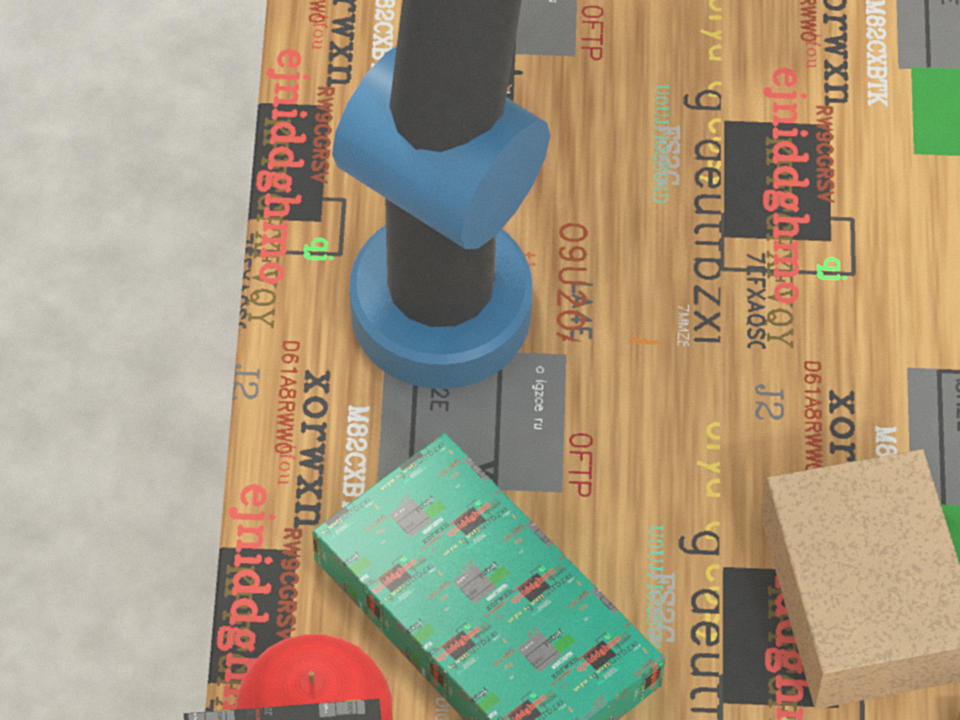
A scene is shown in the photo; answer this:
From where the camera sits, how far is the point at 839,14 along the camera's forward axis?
80.52 inches

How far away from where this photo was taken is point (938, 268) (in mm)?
1955

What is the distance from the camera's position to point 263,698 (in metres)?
1.74

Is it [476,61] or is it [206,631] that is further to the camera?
[206,631]

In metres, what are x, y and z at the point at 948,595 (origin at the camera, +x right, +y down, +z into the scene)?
(0.247, 0.124, 1.798)

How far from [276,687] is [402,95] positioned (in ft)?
1.01

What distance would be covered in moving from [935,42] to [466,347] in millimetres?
366

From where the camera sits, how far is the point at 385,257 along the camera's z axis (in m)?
1.91

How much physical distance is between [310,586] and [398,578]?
0.201 ft

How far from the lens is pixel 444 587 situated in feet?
5.93

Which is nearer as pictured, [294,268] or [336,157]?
[336,157]

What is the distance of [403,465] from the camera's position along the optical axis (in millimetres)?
1846

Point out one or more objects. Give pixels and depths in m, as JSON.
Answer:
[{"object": "box", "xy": [866, 576], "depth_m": 1.804}]

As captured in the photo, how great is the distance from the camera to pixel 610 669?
1.79 m

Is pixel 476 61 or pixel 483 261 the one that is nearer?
pixel 476 61

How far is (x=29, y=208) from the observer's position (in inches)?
119.82

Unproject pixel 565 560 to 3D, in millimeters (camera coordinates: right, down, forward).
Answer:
(45, 107, 1818)

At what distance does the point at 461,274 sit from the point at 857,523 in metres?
0.25
